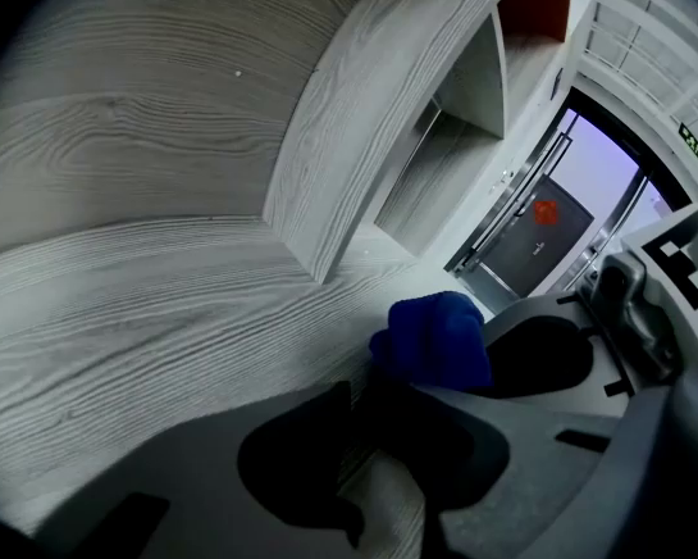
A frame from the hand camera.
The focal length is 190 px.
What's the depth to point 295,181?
About 17.6 centimeters
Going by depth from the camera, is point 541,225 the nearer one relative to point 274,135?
No
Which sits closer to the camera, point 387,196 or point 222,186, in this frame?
Point 222,186
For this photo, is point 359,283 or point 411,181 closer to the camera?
Point 359,283
